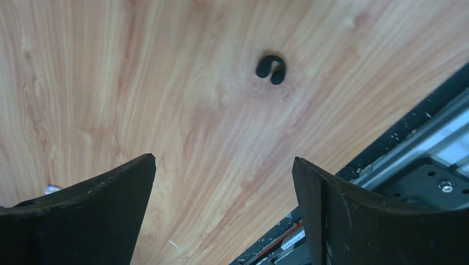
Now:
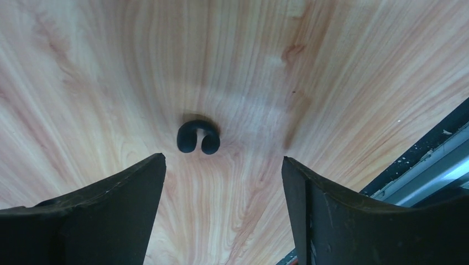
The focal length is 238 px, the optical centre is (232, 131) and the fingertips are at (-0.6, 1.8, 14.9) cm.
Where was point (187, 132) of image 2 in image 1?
[268, 61]
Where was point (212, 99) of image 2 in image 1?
[295, 41]
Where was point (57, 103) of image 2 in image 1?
[173, 18]
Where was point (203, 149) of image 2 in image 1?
[272, 79]
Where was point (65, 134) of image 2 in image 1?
[157, 48]
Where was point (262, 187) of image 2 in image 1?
[292, 134]
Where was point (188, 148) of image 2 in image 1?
[264, 73]
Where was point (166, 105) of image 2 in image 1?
[259, 39]
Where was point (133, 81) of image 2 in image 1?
[246, 13]
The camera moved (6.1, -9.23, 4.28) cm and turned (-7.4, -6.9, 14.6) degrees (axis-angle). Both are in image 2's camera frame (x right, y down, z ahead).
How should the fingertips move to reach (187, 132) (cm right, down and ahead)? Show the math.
Same point in image 1: (268, 61)
Lens distortion: small
Corrected for the turn = (268, 61) rotated by (7.4, 6.9, -14.6) degrees = (276, 13)
Parallax in y = 13 - 132 = -119 px
Pixels from centre = 13 - 131 = -118 px
Depth = (focal length * move down - pixels from centre * move ahead) / parallax = (238 * (-9.23) - (-118) * 4.28) / (-119) = (-2196.74 - (-505.04)) / (-119) = -1691.7 / (-119) = 14.2 cm
Right of the camera = (x - centre x) * depth / focal length = (187 - 232) * 14.2 / 238 = -2.7 cm
Down from the camera = (y - centre y) * depth / focal length = (132 - 131) * 14.2 / 238 = 0.1 cm
From the fingertips = (right, down, depth) - fingertips = (-2.7, 0.1, 14.2) - (-0.6, 1.8, 14.9) = (-2.1, -1.7, -0.7) cm
Between the fingers? maybe
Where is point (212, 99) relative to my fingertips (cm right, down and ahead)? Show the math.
Same point in image 1: (295, 41)
Lens distortion: small
Corrected for the turn = (295, 41) rotated by (7.4, 6.9, -14.6) degrees = (300, -19)
Parallax in y = -19 - 99 = -118 px
Pixels from centre = -19 - 131 = -150 px
Depth = (focal length * move down - pixels from centre * move ahead) / parallax = (238 * (-9.23) - (-150) * 4.28) / (-118) = (-2196.74 - (-642)) / (-118) = -1554.74 / (-118) = 13.2 cm
Right of the camera = (x - centre x) * depth / focal length = (212 - 232) * 13.2 / 238 = -1.1 cm
Down from the camera = (y - centre y) * depth / focal length = (99 - 131) * 13.2 / 238 = -1.8 cm
From the fingertips = (right, down, depth) - fingertips = (-1.1, -1.8, 13.2) - (-0.6, 1.8, 14.9) = (-0.5, -3.6, -1.7) cm
Between the fingers? no
